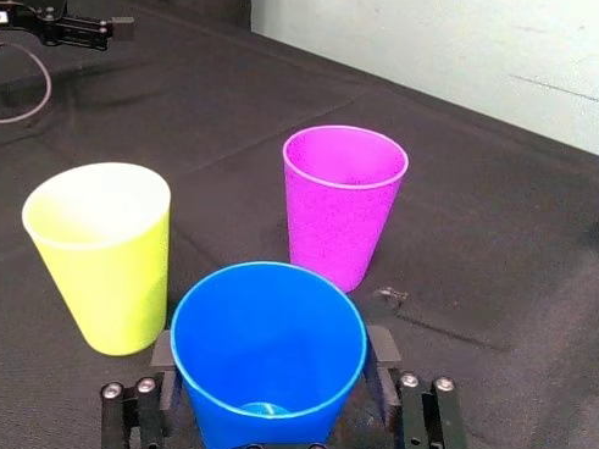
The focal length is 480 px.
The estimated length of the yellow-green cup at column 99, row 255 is 9.4 cm.
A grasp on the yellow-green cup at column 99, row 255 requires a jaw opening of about 5.5 cm.
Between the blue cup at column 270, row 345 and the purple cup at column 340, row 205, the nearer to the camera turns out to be the blue cup.
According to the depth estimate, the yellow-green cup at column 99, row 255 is 19.2 cm from the camera.
